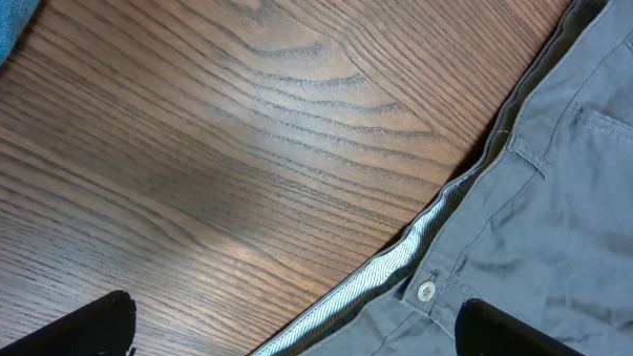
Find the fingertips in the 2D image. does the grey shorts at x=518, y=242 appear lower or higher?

higher

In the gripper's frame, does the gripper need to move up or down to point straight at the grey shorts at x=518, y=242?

down

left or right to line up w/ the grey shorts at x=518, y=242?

right

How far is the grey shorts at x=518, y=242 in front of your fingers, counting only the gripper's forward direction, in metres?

0.155

